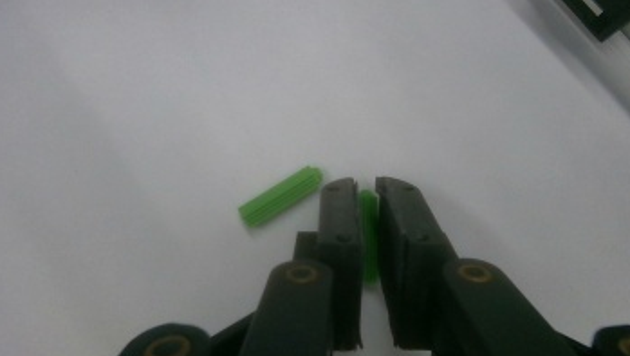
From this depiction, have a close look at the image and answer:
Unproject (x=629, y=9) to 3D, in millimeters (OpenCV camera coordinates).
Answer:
(82, -44, 99)

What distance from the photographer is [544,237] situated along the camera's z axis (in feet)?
0.352

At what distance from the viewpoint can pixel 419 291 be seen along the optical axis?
72 millimetres

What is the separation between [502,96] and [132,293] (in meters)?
0.123

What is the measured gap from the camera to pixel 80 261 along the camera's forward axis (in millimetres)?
115

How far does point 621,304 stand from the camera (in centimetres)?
10.3

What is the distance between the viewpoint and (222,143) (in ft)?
0.391

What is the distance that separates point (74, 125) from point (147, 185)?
31 millimetres

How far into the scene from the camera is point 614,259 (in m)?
0.105

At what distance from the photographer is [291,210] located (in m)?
0.114

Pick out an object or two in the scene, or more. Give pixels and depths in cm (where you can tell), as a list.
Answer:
- white table (129, 76): 12.6 cm
- green plug (367, 230)

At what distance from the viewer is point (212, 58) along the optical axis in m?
0.125

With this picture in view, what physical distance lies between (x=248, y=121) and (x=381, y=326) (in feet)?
0.232

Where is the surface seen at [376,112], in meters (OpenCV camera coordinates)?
(0.019, -0.020, 0.118)

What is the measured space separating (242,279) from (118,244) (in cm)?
3.8
